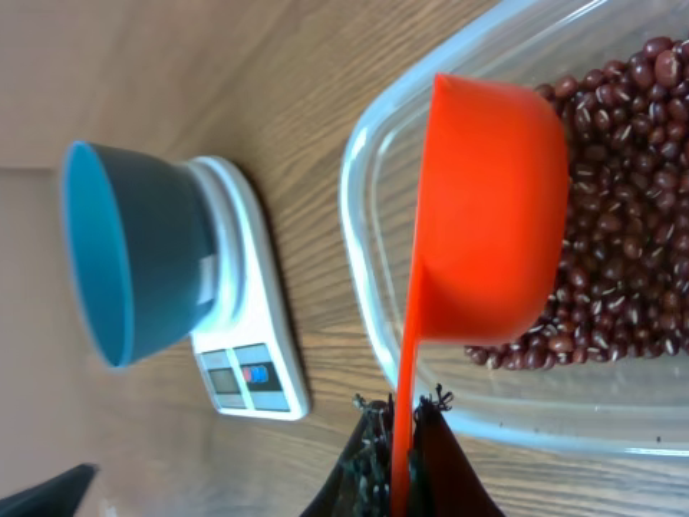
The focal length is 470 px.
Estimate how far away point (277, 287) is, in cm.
34.7
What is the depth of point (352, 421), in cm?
31.6
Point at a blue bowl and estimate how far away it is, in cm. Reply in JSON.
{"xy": [141, 250], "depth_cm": 28.4}
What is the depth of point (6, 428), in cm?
86.2
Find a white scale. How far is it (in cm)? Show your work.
Pixel: (240, 336)
Opposite edges: (198, 157), (261, 416)
Size in pixels = sqrt((261 - 198)**2 + (416 - 157)**2) = 267 px
Physical size ~ 21.3 cm
Distance = focal length * physical size / size in pixels = 470 * 21.3 / 267 = 37.5 cm
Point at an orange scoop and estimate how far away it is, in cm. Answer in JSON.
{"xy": [493, 191], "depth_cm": 10.0}
